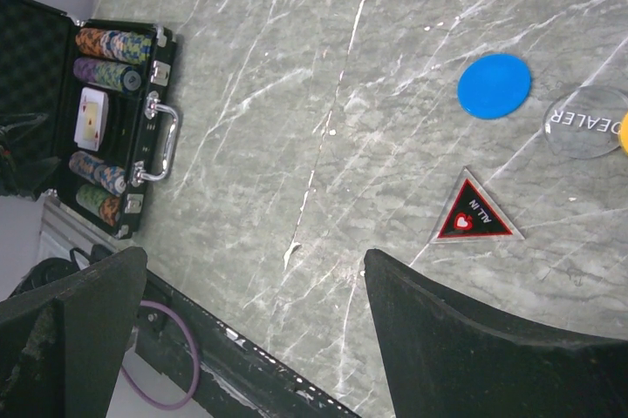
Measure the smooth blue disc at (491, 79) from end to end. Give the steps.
Real span ≈ 5.1 cm
Edges: (480, 57), (508, 113)
Span in the image = √((508 - 480)² + (113 - 57)²) = 63 px
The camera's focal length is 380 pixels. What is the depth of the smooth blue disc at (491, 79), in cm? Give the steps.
Distance from the camera = focal length × real span / span in the image = 380 × 5.1 / 63 = 30.8 cm
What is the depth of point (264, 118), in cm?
43.1
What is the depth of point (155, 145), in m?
0.535
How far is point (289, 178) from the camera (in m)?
0.413
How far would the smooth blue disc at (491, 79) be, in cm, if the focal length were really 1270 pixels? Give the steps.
Distance from the camera = focal length × real span / span in the image = 1270 × 5.1 / 63 = 102.8 cm
